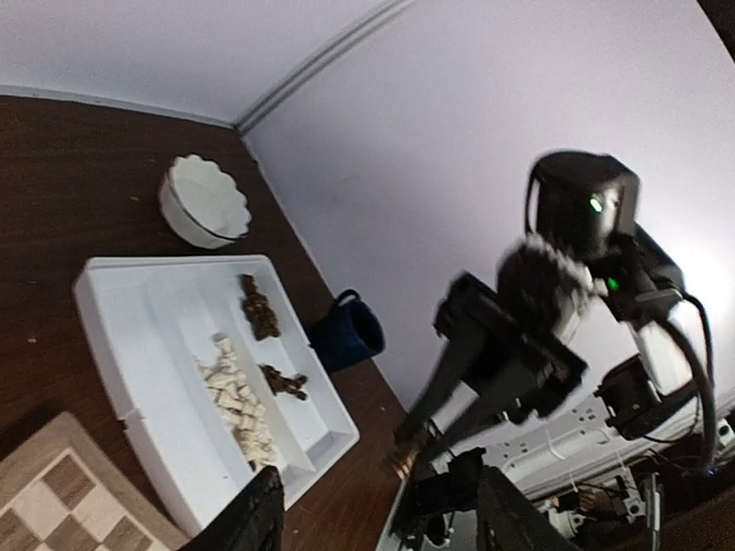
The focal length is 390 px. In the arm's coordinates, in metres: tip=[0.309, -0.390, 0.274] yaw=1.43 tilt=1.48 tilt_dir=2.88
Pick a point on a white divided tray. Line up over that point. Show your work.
White divided tray: at (154, 312)
Where the gripper would land: (91, 544)
Offset right in the image ≈ -0.048 m (as if seen from straight overhead; perspective puts the point's pixel right of the landing spot)
Offset up in the image ≈ 0.222 m
Image right, in the arm's axes = (cos(yaw), sin(yaw)) = (cos(1.43), sin(1.43)) = (0.140, 0.990)
Image up, in the arm's axes = (-sin(yaw), cos(yaw)) = (-0.990, 0.140)
Move = offset right × image right + offset up × image up = -0.048 × (0.140, 0.990) + 0.222 × (-0.990, 0.140) = (-0.227, -0.016) m
New position = tip + move = (0.309, -0.390) + (-0.227, -0.016) = (0.082, -0.406) m
Length of the move = √((-0.227)² + (-0.016)²) = 0.228 m
Lined up before moving (within 0.02 m)? 0.228 ≥ 0.02, so no
